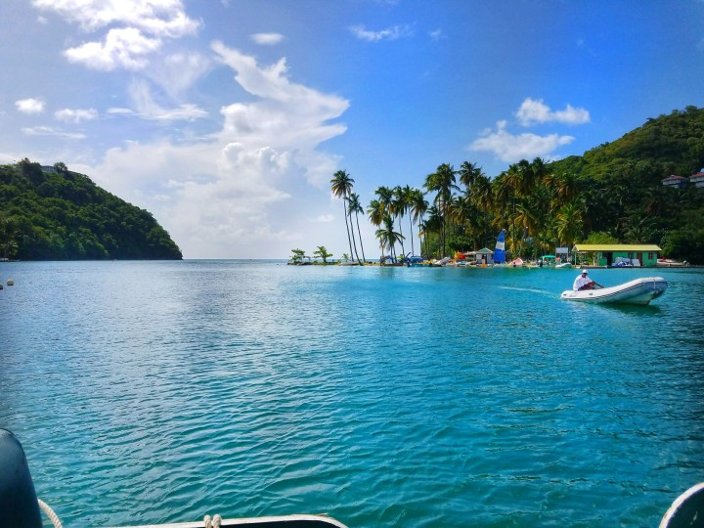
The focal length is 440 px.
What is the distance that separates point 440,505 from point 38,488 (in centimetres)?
600

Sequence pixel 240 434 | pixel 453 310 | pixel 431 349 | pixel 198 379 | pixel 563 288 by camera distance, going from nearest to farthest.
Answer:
pixel 240 434
pixel 198 379
pixel 431 349
pixel 453 310
pixel 563 288

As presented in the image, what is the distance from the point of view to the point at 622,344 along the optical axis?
17.2 metres

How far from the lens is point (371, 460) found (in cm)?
746

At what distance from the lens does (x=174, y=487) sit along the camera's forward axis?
660 centimetres

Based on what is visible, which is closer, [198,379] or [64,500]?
[64,500]

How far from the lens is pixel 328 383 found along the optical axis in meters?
12.0

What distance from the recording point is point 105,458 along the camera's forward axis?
25.3 feet

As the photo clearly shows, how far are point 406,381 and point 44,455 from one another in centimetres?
817

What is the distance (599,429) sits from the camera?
343 inches

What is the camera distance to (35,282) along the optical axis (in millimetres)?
53438

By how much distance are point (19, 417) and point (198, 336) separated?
980 cm

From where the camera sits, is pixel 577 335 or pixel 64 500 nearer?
pixel 64 500

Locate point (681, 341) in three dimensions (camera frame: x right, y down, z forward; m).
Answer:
(12.96, 3.06, 17.39)

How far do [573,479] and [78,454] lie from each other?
837 centimetres

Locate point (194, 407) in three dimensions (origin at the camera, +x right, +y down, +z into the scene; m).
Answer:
(-3.65, 3.31, 10.20)

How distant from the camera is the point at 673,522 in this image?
130 inches

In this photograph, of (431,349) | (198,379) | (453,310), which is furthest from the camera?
(453,310)

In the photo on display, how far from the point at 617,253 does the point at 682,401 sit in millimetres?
75113

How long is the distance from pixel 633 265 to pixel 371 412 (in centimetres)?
7910

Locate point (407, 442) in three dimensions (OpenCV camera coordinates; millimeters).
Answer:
(1024, 3307, 8180)

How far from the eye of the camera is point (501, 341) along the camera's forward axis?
17.8m

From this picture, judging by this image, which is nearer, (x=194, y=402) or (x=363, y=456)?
(x=363, y=456)
